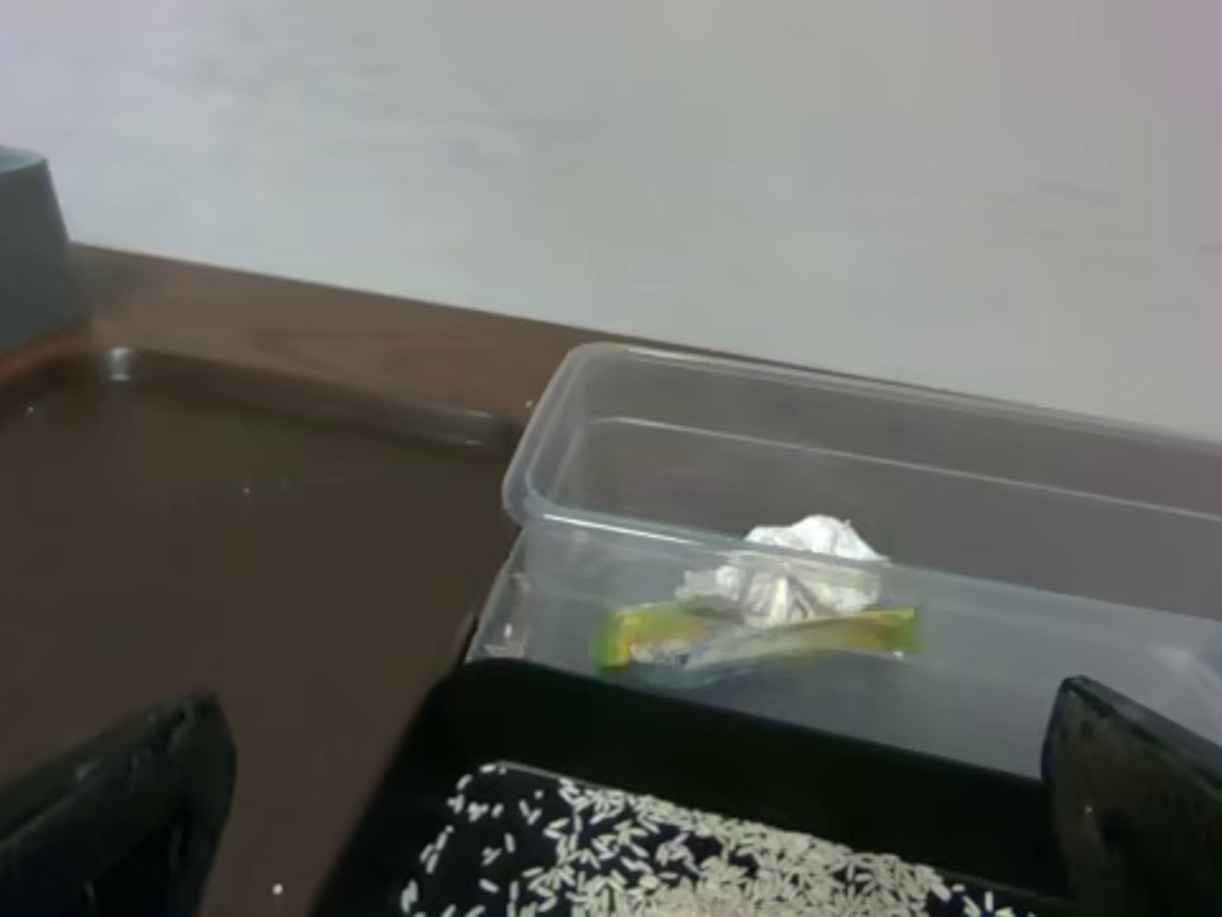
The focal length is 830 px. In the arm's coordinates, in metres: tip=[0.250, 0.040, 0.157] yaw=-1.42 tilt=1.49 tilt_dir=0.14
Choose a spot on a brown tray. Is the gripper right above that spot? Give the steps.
Brown tray: at (138, 526)
Going straight down, the gripper lands: below the image
Error right in the image ≈ -0.207 m
Error up in the image ≈ 0.240 m
Image right, in the arm's axes = (cos(yaw), sin(yaw)) = (cos(-1.42), sin(-1.42)) = (0.150, -0.989)
Image up, in the arm's axes = (-sin(yaw), cos(yaw)) = (0.989, 0.150)
Move = error right × image right + error up × image up = -0.207 × (0.150, -0.989) + 0.240 × (0.989, 0.150) = (0.206, 0.241) m
Goal = tip + move = (0.250, 0.040) + (0.206, 0.241) = (0.456, 0.281) m
Distance to move = √(0.206² + 0.241²) = 0.317 m
Lined up (within 0.02 m)? 0.317 ≥ 0.02, so no
